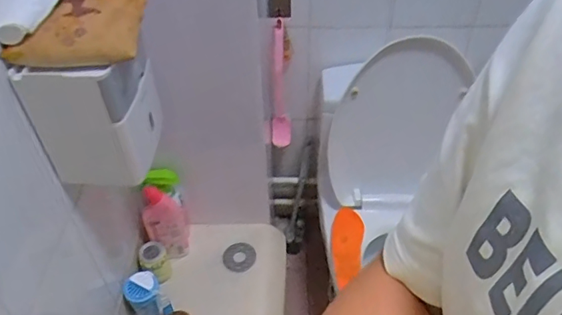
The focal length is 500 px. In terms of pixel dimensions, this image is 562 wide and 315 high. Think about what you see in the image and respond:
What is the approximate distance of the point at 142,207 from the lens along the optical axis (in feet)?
3.62

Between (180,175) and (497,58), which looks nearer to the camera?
(497,58)

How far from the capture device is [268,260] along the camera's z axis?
125.8 cm

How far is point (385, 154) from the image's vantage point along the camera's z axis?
1295 millimetres

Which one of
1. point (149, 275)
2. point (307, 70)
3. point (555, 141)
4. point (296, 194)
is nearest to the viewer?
point (555, 141)

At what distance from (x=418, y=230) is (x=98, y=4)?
21.07 inches

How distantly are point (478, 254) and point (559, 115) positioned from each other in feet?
0.31

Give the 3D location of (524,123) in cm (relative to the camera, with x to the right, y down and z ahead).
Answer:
(13.4, -1.8, 27.6)

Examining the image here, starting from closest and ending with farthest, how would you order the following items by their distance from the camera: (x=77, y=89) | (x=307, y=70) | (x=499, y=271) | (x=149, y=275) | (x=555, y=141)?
(x=555, y=141)
(x=499, y=271)
(x=77, y=89)
(x=149, y=275)
(x=307, y=70)

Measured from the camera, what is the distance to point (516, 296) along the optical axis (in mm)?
267

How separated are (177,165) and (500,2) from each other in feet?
2.87

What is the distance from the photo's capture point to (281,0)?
1.18 metres

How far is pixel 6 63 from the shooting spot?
0.65 metres

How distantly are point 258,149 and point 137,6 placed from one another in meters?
0.74

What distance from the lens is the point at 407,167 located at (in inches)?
52.07

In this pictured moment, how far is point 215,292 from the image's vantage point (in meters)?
1.17

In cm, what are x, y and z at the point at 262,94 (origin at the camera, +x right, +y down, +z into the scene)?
(-4.9, -16.6, 130.8)

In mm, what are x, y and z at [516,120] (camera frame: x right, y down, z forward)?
(131, -21, 280)

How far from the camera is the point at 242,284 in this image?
1.20 metres

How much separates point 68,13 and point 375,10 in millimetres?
748

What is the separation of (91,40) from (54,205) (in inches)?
15.21

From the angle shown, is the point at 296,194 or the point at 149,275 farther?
the point at 296,194

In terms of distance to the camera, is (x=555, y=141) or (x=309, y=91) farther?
(x=309, y=91)
